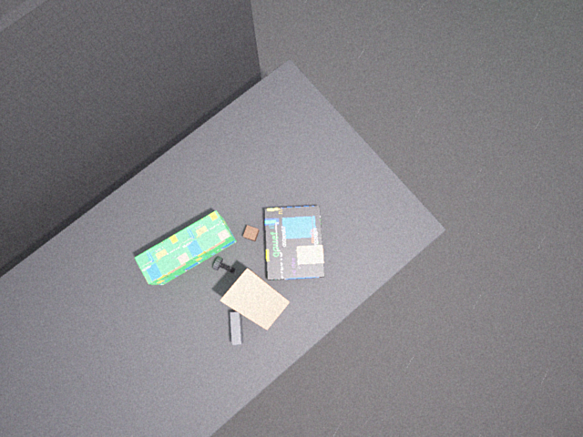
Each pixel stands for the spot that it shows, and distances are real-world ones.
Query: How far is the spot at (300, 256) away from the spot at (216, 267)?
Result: approximately 7.0 in
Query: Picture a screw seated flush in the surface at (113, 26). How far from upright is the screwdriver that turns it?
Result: approximately 90 deg
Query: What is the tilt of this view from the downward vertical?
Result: approximately 11 deg
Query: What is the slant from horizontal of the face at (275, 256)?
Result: approximately 0 deg
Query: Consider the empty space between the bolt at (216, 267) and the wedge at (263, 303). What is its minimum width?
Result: approximately 1.2 in
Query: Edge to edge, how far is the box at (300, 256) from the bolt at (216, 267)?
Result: approximately 2.7 in
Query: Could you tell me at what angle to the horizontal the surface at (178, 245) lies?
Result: approximately 0 deg
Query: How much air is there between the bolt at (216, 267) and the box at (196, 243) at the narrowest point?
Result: approximately 0.4 in
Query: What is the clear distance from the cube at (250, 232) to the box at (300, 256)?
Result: approximately 0.6 in
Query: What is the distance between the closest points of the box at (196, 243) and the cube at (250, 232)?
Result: approximately 0.7 in
